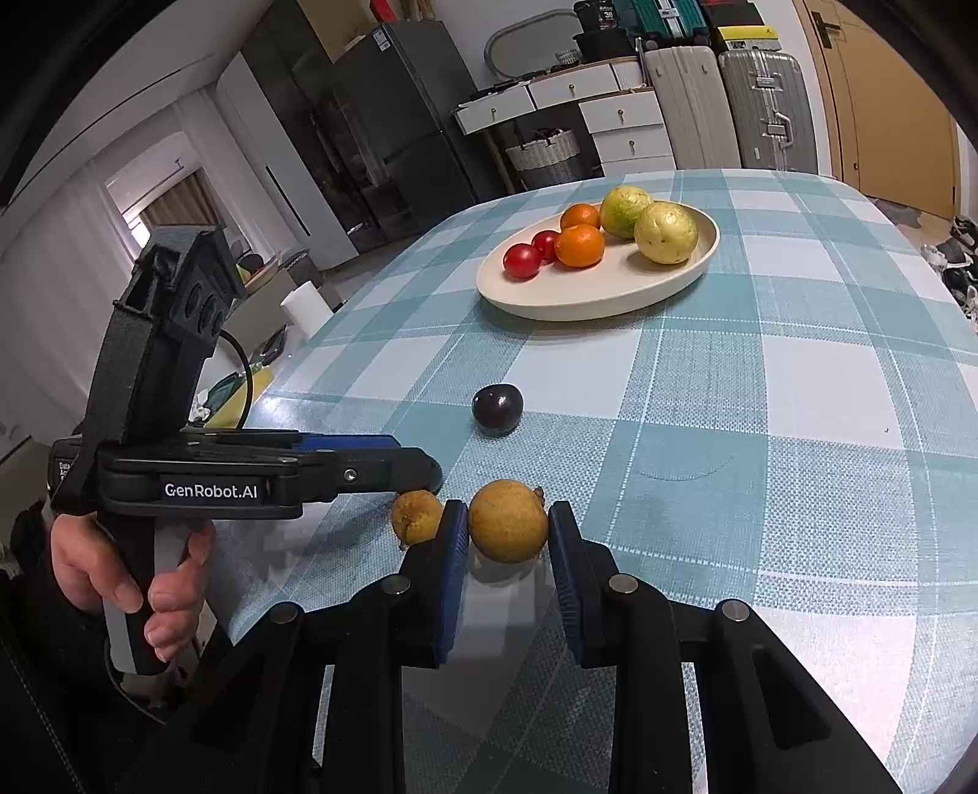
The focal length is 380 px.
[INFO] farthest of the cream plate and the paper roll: paper roll
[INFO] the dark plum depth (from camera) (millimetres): 193
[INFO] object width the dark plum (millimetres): 27
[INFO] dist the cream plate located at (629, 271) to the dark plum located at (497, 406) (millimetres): 167
